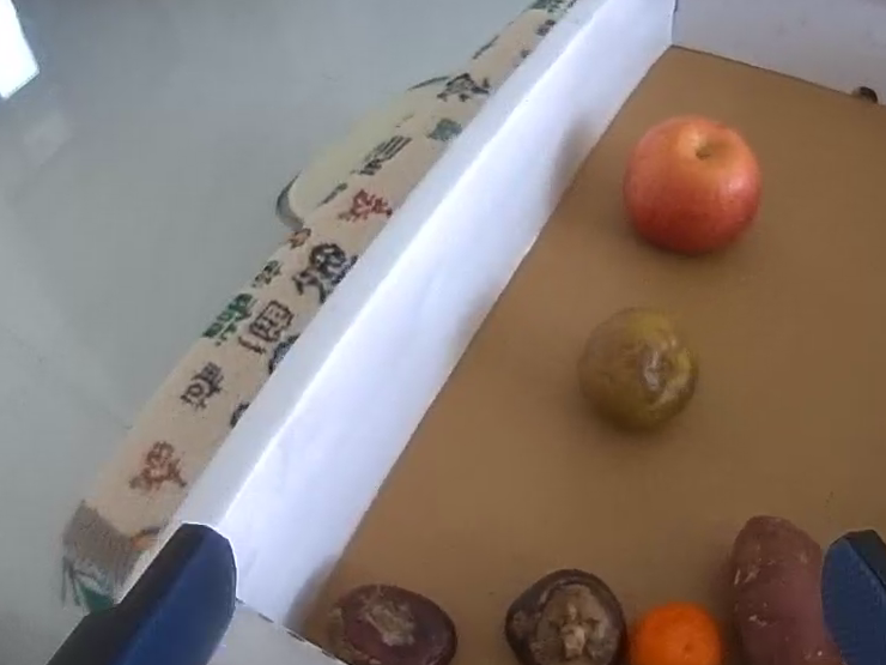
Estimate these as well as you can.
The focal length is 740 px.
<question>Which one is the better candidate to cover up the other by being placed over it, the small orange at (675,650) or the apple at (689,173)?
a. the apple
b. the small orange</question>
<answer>a. the apple</answer>
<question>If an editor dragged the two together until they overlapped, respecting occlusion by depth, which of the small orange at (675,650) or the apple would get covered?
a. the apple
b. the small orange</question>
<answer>a. the apple</answer>
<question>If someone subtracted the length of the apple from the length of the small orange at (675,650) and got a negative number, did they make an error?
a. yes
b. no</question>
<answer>b. no</answer>
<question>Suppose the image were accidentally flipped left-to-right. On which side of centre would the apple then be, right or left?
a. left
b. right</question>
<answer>a. left</answer>
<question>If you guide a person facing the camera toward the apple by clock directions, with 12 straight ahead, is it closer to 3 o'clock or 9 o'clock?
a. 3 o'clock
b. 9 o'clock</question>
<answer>b. 9 o'clock</answer>
